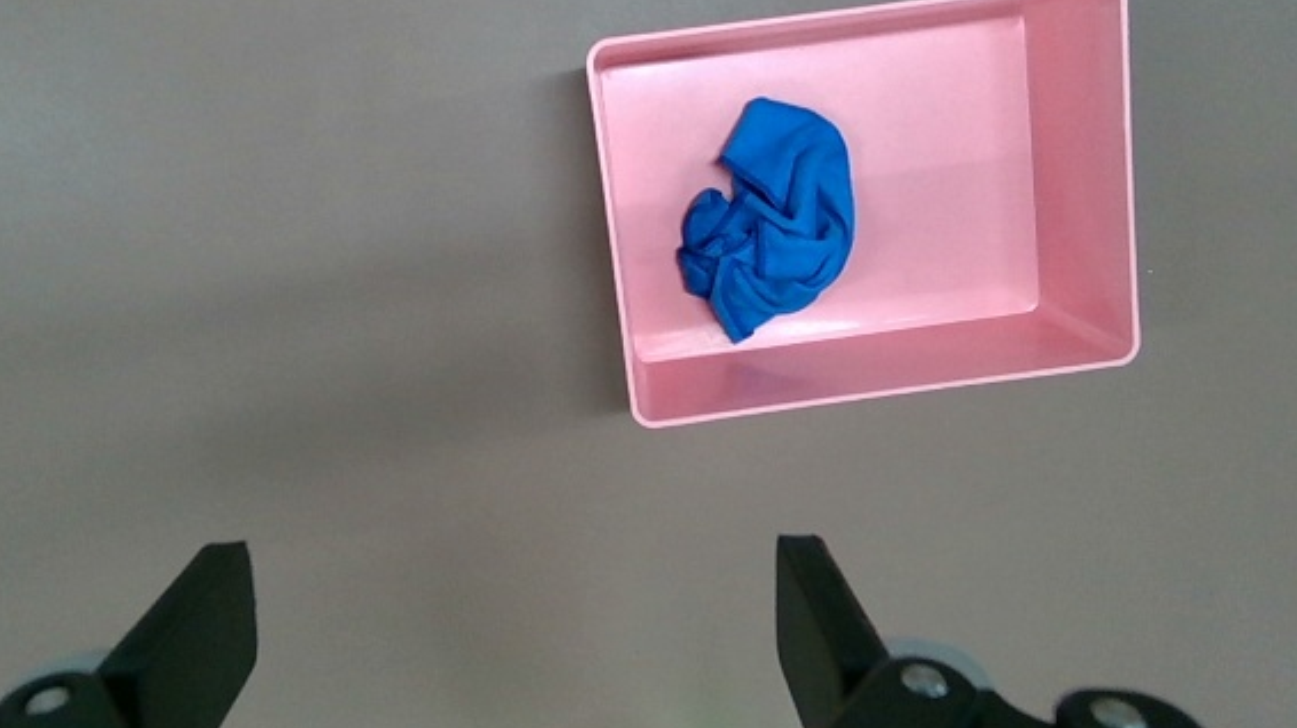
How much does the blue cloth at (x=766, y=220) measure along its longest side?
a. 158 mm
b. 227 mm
a
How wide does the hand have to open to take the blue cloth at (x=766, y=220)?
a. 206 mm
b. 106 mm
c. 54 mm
b
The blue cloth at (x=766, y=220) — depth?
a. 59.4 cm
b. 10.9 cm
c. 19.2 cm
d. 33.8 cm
a
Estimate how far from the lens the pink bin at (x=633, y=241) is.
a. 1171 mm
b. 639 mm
b
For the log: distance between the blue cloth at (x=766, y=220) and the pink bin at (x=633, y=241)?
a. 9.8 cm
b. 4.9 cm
a
